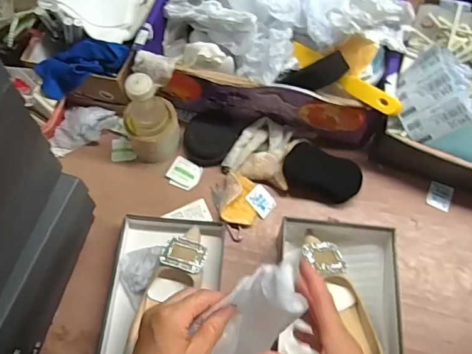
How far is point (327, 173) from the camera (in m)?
0.684
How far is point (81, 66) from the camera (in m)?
0.741
